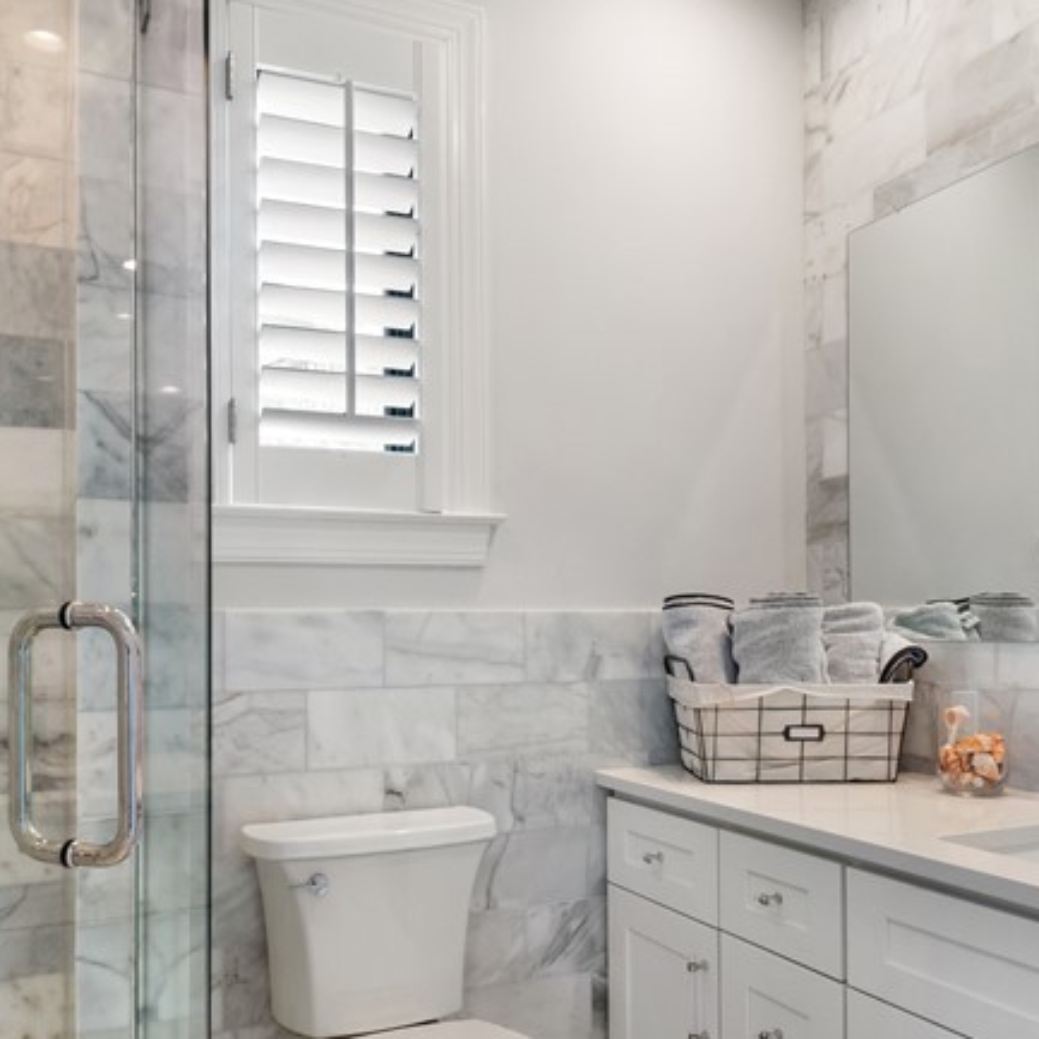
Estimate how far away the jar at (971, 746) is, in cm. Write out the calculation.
Edges: (964, 704), (964, 794)
Physical size ≈ 16.5 cm
Apparent size = 794 - 704 = 90 px
Focal length ≈ 990 px
Distance = focal length · physical size / apparent size = 990 · 16.5 / 90 = 181.5 cm
